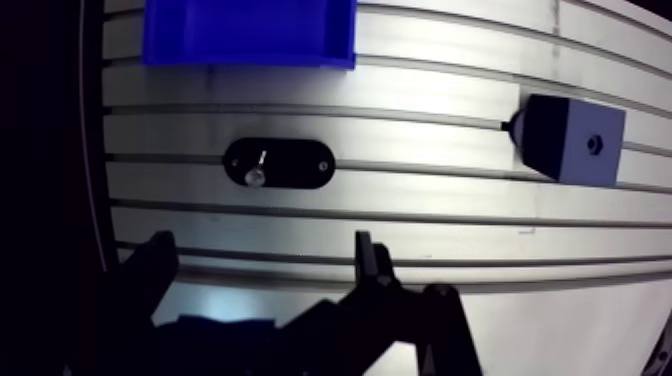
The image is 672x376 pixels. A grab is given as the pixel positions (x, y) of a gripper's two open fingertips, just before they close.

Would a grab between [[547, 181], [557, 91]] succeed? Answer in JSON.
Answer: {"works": true}

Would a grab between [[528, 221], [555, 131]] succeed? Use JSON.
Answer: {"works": false, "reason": "finger_hits_object"}

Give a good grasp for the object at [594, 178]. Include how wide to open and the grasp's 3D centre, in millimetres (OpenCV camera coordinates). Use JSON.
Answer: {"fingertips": [[549, 182], [574, 93]], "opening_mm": 90, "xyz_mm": [219, -57, 312]}

